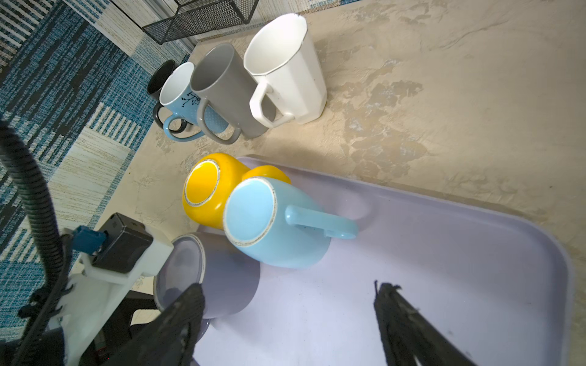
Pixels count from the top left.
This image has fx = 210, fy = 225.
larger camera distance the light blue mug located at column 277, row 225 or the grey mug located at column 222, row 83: grey mug
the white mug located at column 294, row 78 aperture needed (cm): 8.3
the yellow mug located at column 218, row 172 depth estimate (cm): 21.8
